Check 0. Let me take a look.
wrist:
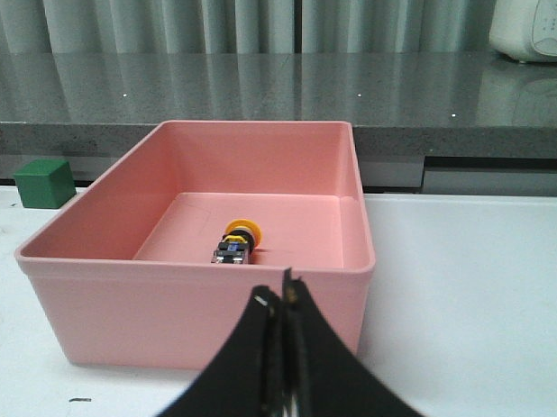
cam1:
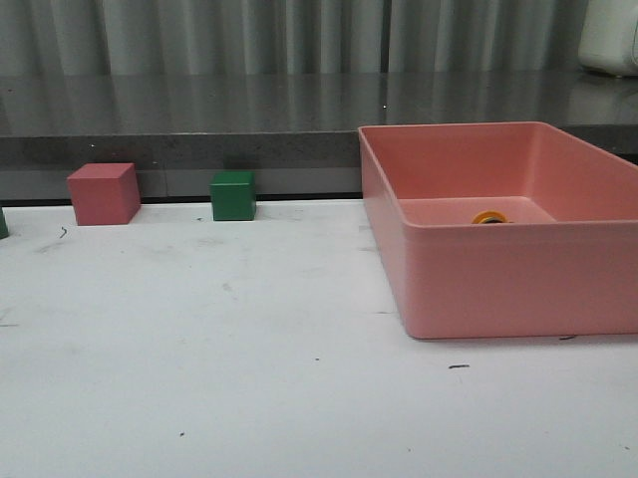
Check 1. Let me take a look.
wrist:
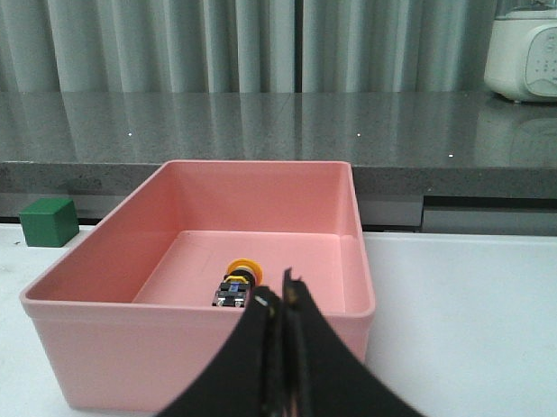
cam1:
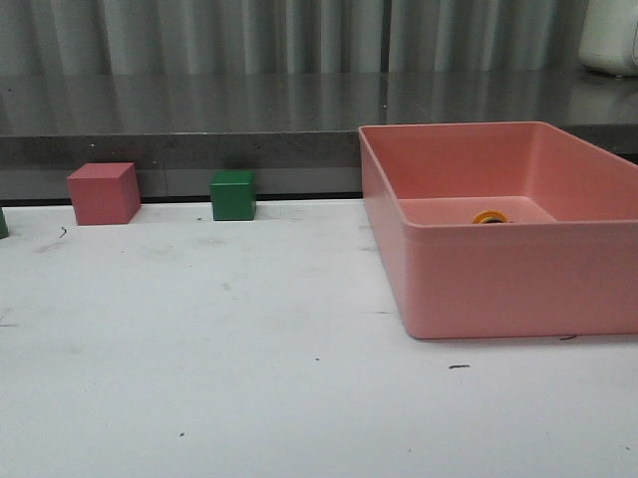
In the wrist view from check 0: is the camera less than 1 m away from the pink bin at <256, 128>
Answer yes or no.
yes
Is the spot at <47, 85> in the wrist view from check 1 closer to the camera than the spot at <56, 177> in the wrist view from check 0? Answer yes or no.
no
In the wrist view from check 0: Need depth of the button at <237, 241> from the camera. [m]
0.420 m
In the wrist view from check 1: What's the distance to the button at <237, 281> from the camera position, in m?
0.423 m
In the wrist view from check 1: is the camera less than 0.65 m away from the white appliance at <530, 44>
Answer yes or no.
no
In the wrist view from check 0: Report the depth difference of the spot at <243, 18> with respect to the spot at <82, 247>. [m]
0.733 m
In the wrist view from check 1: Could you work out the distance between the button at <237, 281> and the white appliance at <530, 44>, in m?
0.760 m
